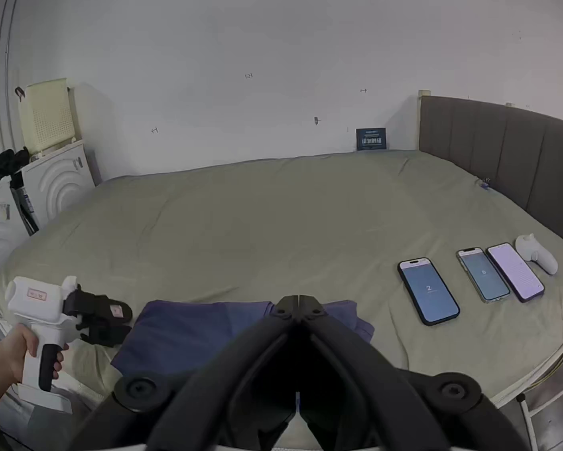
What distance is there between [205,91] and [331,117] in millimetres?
709

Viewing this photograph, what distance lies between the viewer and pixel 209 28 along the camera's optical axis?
33.61 inches

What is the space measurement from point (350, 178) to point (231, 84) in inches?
31.94

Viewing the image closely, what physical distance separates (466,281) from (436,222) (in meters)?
0.195

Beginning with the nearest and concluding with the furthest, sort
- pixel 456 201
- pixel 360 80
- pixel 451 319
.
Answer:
pixel 451 319
pixel 456 201
pixel 360 80

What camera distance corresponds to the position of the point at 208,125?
3.772 feet

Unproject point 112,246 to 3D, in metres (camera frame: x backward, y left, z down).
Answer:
(-0.574, 0.515, 0.078)

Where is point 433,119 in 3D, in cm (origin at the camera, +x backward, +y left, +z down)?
(-84.2, -72.8, -49.3)

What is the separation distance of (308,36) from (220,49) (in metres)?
0.468

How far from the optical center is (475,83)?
86.6cm

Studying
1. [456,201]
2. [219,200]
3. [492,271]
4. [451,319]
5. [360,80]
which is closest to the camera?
[451,319]

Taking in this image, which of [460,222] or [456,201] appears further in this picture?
[456,201]

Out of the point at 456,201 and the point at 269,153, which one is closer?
the point at 456,201

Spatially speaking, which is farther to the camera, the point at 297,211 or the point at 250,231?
the point at 297,211

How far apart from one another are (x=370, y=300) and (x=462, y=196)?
47.7 centimetres

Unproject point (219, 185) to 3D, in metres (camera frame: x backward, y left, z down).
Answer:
(-0.898, 0.257, -0.158)

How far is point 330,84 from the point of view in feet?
3.295

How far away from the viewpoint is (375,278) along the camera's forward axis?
15.46 inches

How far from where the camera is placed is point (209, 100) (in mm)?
1075

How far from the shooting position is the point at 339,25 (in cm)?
82.5

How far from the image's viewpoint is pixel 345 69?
0.955m

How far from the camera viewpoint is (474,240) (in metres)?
0.397

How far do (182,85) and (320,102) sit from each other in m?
0.778
